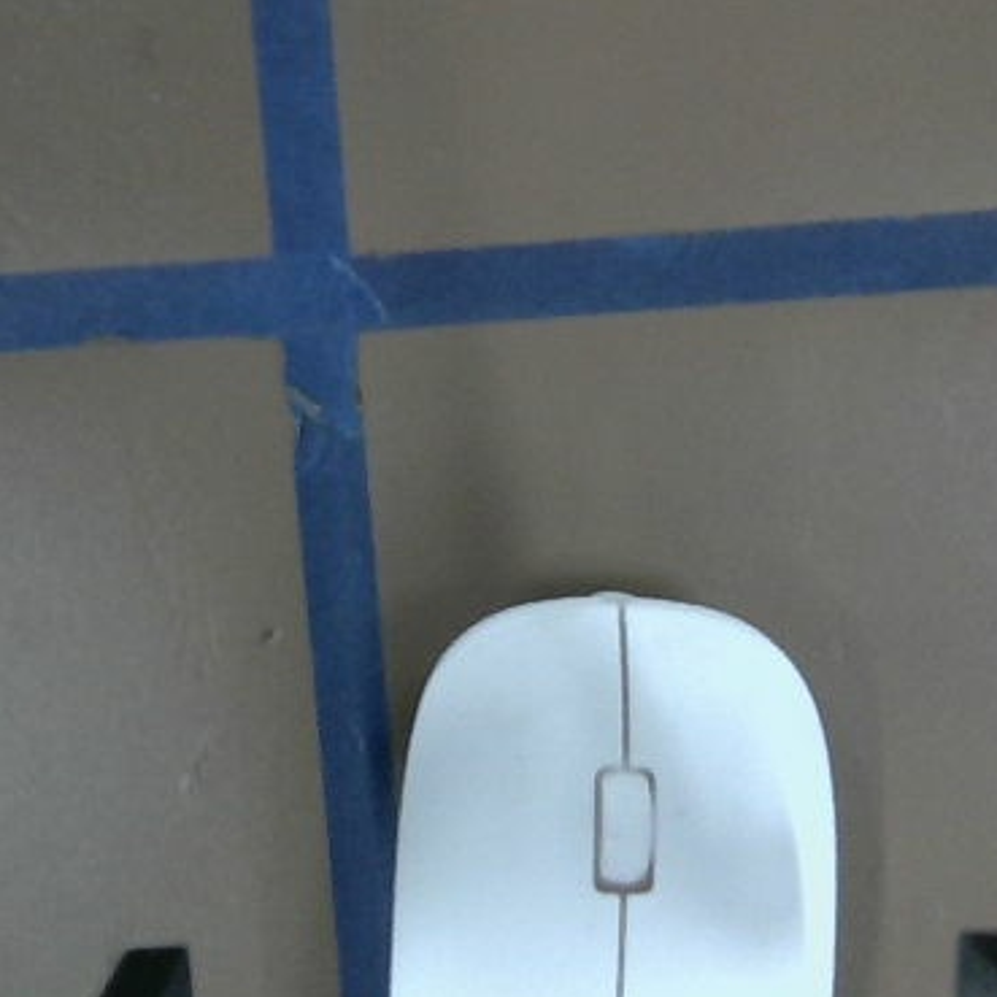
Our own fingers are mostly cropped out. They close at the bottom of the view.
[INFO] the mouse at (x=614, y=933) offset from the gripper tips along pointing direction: 7 millimetres
